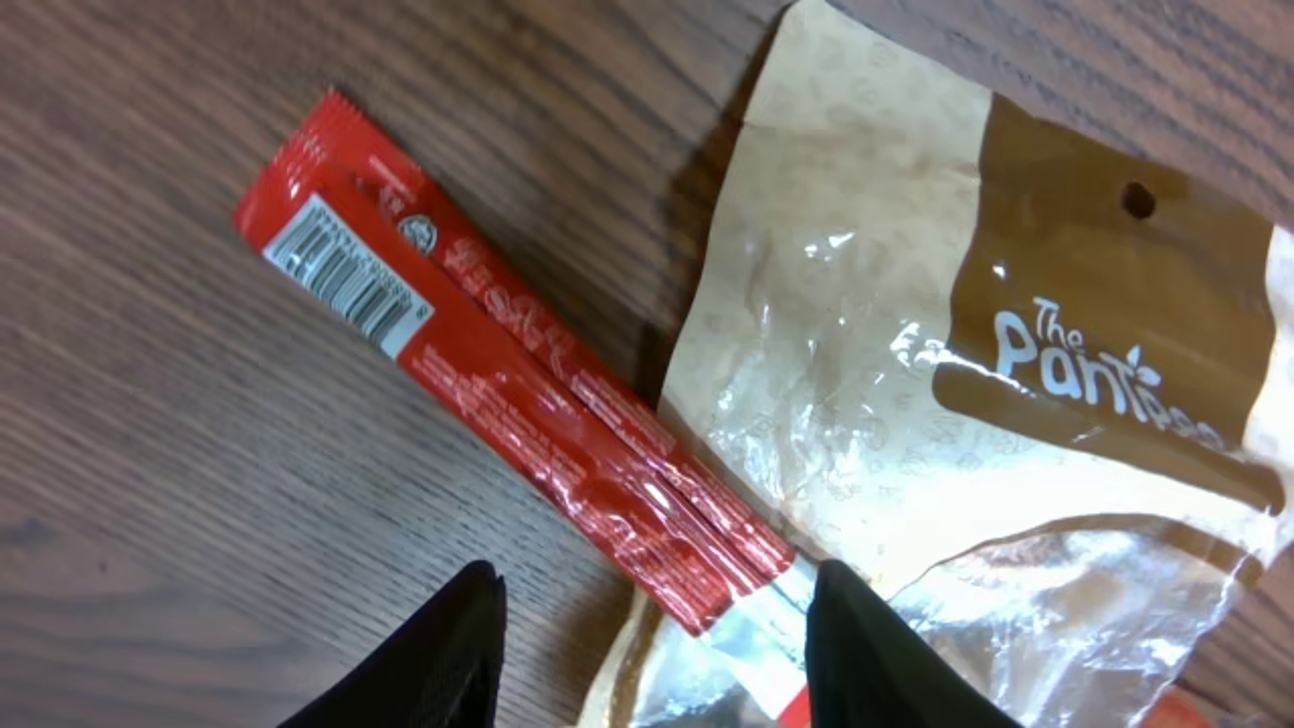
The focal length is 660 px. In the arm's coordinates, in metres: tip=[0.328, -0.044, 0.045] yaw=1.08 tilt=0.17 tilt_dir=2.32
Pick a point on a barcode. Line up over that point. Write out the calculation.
Barcode: pixel (316, 251)
Spot straight below the gripper: (634, 487)
Offset right in the image ≈ -0.060 m
Offset up in the image ≈ 0.044 m
Image right, in the arm's axes = (cos(yaw), sin(yaw)) = (cos(1.08), sin(1.08)) = (0.471, 0.882)
Image up, in the arm's axes = (-sin(yaw), cos(yaw)) = (-0.882, 0.471)
Move = offset right · image right + offset up · image up = -0.060 · (0.471, 0.882) + 0.044 · (-0.882, 0.471) = (-0.067, -0.032) m
New position = tip + move = (0.328, -0.044) + (-0.067, -0.032) = (0.261, -0.076) m
Length of the move = √((-0.067)² + (-0.032)²) = 0.074 m
Lined up before moving (within 0.02 m)? 0.074 ≥ 0.02, so no
